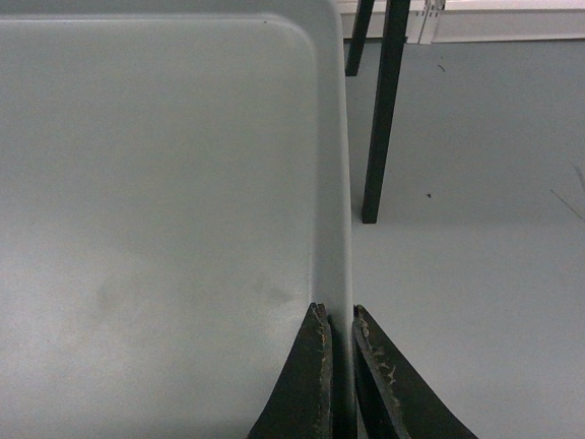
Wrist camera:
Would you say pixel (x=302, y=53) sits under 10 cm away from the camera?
no
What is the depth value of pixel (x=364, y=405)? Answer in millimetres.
76 mm
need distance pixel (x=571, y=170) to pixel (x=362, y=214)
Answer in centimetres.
60.0 cm
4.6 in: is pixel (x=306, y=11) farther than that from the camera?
yes
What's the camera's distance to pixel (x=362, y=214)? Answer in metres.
1.038 m
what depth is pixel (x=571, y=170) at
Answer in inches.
43.6 in
